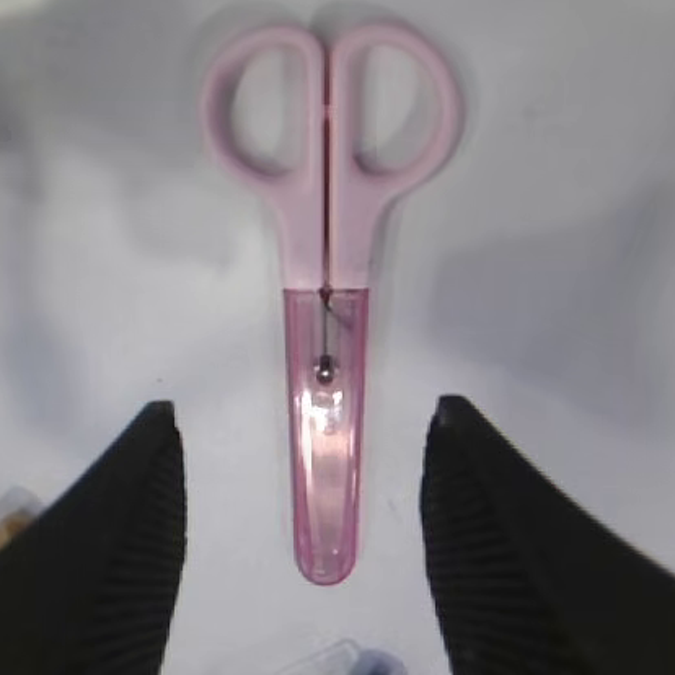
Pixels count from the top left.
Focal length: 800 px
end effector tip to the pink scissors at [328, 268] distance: 5.7 cm
